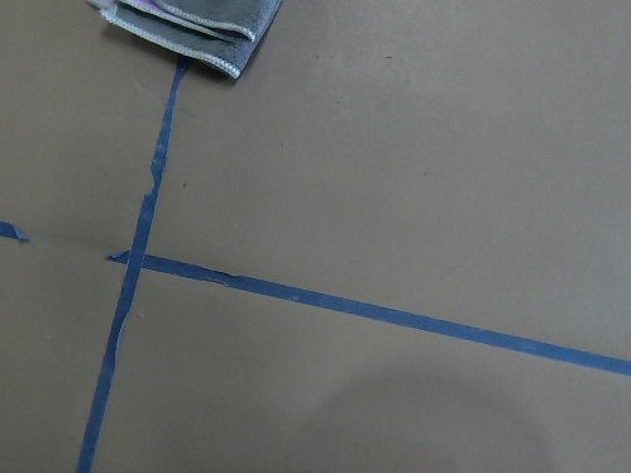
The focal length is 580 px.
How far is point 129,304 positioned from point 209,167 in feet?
0.360

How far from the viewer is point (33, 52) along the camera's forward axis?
41.0 centimetres

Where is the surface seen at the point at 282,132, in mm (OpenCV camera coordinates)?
(-23, -74, 414)

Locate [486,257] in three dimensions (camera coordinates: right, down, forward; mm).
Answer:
(121, 15, 416)

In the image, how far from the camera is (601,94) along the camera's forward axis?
1.396 feet

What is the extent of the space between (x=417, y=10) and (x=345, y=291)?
0.684 feet

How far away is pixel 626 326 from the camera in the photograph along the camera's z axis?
417 millimetres

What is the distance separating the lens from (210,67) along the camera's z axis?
41.5cm

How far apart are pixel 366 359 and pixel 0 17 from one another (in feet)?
1.154

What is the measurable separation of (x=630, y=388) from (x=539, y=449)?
0.079 meters

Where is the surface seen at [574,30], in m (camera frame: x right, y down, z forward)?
(0.189, -0.150, 0.427)

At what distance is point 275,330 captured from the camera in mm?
407

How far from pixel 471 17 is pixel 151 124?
24.2cm

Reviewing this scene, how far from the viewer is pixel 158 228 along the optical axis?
407 millimetres

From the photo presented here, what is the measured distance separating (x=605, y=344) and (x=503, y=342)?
0.240ft

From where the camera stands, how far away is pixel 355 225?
41.3cm

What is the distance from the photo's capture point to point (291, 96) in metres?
0.416

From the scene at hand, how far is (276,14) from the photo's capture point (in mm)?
419
